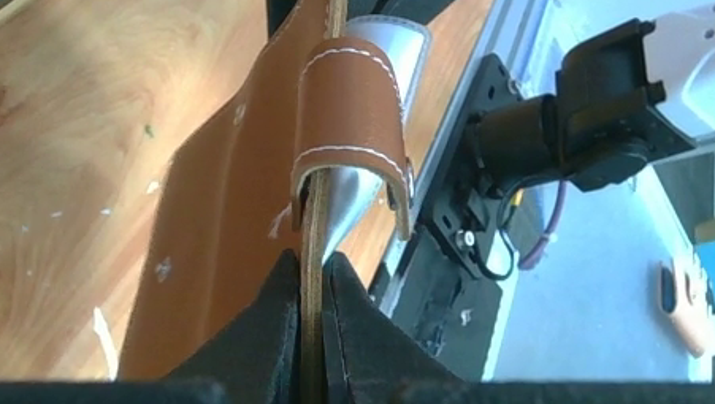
For this image, determine the depth of the point at (x=32, y=59). Use centimeters. Number only.
=> 26.2
Where along the depth axis is the point at (x=650, y=339), counting from the camera? Use centimeters. Number only.
=> 74.3
So how far away from us is the point at (x=29, y=30) in this picture? Use centimeters. Number only.
=> 26.2
How far off is the point at (x=219, y=255) from the point at (x=217, y=11)? Use centimeters. Number only.
=> 22.8
dist the point at (x=650, y=339) to the point at (x=32, y=59)? Use centimeters. Number only.
=> 68.1
